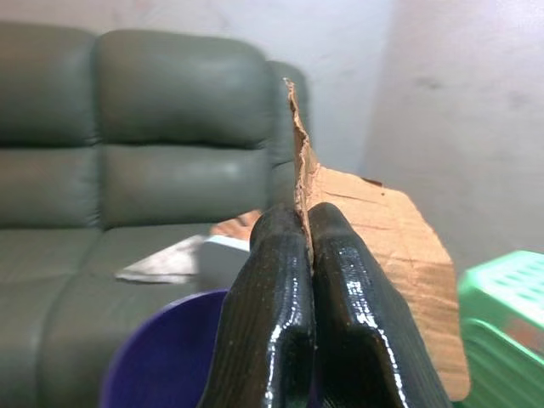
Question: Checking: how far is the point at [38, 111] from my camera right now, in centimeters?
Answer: 90.0 centimeters

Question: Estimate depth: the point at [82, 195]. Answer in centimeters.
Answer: 94.4 centimeters

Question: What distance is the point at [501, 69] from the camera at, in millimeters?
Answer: 894 millimeters

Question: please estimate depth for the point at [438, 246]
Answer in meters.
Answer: 0.155 meters

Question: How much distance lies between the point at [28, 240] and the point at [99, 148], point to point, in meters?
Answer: 0.300 meters

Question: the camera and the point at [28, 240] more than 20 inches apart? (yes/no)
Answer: yes

